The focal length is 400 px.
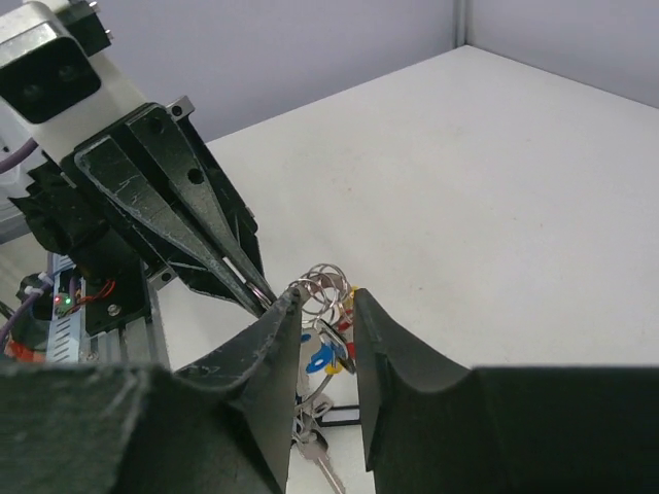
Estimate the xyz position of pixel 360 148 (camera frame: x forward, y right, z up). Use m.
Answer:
(0.610, 0.045, 0.154)

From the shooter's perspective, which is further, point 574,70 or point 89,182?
point 574,70

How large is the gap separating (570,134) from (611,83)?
6.54 inches

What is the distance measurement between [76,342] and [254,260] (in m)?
0.32

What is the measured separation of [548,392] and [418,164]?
0.55 meters

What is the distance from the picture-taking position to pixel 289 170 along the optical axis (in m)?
0.60

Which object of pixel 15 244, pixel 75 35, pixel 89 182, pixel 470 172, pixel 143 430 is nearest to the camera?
pixel 143 430

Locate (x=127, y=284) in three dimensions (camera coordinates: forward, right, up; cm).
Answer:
(47.4, -24.2, -4.1)

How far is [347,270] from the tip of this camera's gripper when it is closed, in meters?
0.29

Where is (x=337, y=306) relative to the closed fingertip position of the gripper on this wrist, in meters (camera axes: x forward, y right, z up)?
(0.060, 0.005, -0.012)

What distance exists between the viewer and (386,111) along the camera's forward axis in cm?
68.3

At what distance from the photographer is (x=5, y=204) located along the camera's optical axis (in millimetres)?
679

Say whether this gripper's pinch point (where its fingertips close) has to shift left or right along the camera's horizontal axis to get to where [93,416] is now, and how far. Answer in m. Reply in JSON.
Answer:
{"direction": "left", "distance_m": 0.017}

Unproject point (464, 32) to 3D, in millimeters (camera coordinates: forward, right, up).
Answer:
(862, 290, 472)

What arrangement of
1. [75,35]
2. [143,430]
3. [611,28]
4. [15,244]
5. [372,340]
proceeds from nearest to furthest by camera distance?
[143,430] → [372,340] → [75,35] → [611,28] → [15,244]

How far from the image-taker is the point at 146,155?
0.21 meters

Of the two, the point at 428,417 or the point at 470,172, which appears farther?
the point at 470,172

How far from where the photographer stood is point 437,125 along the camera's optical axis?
0.62m

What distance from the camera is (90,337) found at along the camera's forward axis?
17.20 inches

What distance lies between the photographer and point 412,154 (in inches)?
22.57

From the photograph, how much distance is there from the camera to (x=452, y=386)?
3.9 centimetres

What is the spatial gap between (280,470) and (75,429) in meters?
0.06

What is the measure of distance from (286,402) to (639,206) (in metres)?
0.48

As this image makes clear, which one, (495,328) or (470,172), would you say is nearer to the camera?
(495,328)

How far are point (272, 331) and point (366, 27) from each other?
830 millimetres

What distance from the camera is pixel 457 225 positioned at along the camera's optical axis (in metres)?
0.46

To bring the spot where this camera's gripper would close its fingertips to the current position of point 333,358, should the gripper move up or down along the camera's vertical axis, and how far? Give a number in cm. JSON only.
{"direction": "down", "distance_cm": 4.0}
